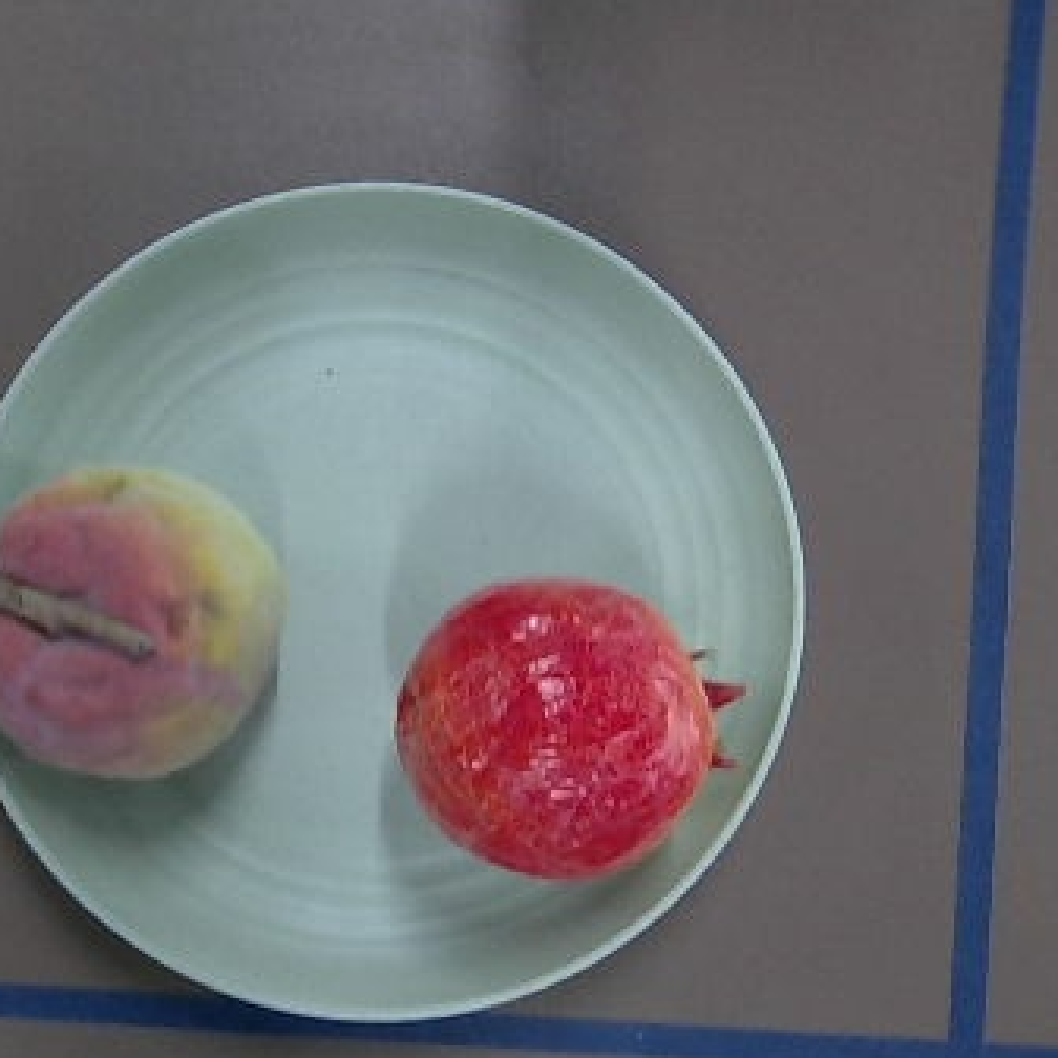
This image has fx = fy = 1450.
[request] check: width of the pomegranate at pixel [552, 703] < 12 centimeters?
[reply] Yep
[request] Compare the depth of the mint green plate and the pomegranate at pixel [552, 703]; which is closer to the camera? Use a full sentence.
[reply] Of the mint green plate and the pomegranate at pixel [552, 703], the one in front from the camera's view is the pomegranate.
